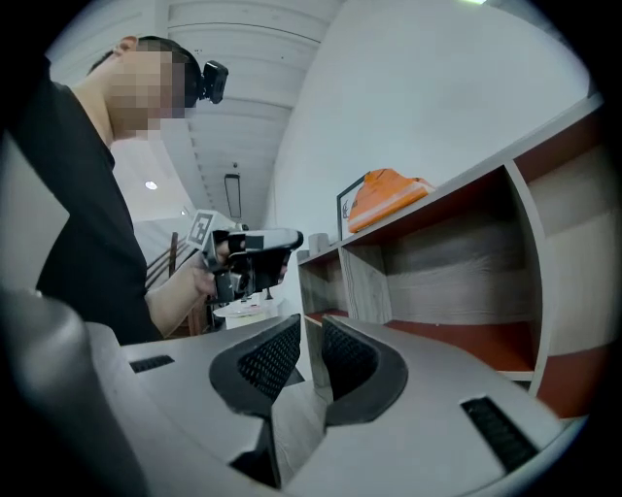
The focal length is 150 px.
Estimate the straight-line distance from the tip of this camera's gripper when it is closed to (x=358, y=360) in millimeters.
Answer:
52

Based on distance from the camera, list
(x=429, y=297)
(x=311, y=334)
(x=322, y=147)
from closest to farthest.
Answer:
(x=429, y=297) → (x=311, y=334) → (x=322, y=147)

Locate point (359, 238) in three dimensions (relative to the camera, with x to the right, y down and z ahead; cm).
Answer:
(9.4, -1.5, 27.5)

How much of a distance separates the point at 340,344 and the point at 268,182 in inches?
104.28

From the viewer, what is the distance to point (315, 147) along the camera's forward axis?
0.74 metres

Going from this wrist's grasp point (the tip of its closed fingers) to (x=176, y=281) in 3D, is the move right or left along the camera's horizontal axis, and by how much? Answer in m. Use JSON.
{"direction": "left", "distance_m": 0.222}

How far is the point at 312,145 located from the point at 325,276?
2.470 ft

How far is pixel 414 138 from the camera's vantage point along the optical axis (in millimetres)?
254

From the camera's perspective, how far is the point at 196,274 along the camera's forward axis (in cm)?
20.2

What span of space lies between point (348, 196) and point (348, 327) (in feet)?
1.45

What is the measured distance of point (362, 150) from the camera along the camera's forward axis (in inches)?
16.42

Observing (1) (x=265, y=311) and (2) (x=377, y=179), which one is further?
(1) (x=265, y=311)

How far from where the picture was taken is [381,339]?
0.07 meters

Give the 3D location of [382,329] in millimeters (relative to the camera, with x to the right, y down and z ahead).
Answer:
(45, 53, 80)

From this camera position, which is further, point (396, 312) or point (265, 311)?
point (265, 311)

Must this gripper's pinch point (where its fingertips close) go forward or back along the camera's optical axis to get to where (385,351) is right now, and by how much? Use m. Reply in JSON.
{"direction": "back", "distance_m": 0.048}

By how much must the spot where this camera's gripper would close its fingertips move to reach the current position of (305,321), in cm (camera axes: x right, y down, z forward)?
(-1.2, 25.3, 44.4)

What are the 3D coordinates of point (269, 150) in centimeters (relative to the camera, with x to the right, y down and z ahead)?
(-54.9, -128.2, 174.2)

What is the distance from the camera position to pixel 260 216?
3.43 m

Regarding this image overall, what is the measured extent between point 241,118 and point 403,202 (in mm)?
1913

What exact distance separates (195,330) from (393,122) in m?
2.93

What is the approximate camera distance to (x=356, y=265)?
33.0 centimetres

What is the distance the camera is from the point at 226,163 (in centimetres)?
178.5

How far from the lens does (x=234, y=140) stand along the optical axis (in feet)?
4.82

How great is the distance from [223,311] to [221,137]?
6.230ft

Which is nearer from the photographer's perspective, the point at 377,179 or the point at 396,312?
the point at 377,179

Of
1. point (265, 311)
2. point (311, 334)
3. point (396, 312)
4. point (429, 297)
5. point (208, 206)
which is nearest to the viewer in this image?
point (429, 297)
